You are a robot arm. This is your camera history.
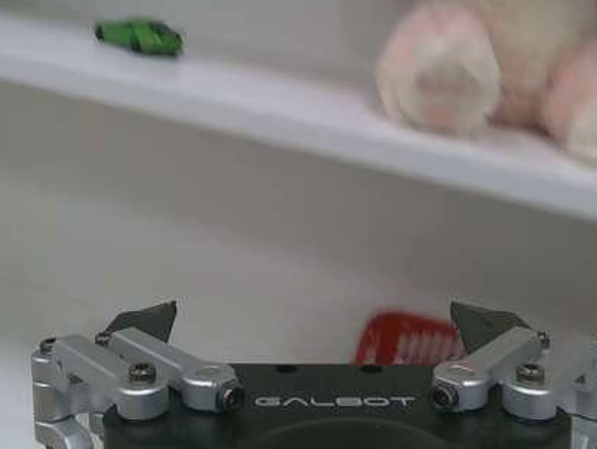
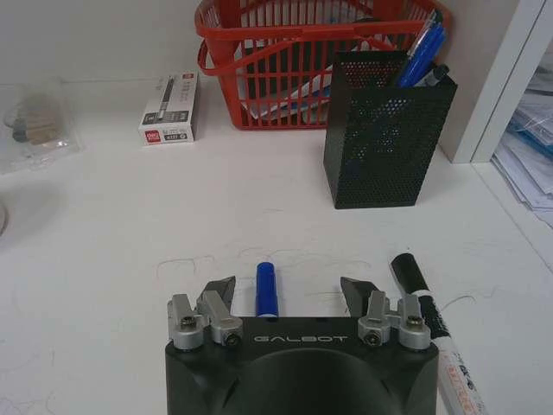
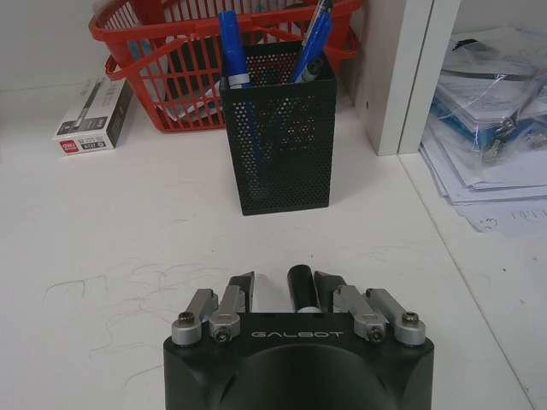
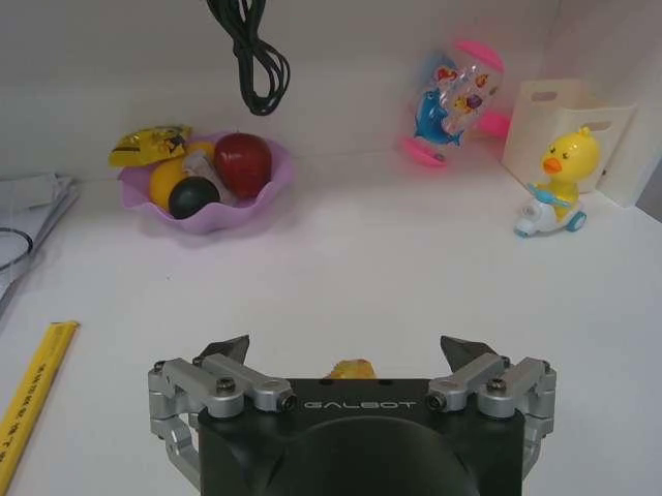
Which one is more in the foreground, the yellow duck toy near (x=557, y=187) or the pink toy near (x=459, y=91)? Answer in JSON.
{"estimate": "yellow duck toy"}
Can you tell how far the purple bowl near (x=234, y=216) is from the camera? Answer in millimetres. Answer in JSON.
{"estimate_mm": 458}
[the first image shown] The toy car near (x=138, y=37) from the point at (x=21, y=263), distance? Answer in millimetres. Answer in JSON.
{"estimate_mm": 425}
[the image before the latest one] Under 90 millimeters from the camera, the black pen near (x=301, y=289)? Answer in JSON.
{"estimate": false}
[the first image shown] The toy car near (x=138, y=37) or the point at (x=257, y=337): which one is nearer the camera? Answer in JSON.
{"estimate": "toy car near (x=138, y=37)"}
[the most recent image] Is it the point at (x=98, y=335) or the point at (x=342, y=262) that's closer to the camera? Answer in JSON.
{"estimate": "point at (x=98, y=335)"}
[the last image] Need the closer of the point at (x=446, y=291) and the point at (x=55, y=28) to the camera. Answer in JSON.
{"estimate": "point at (x=446, y=291)"}
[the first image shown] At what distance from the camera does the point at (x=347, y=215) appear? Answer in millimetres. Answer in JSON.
{"estimate_mm": 600}
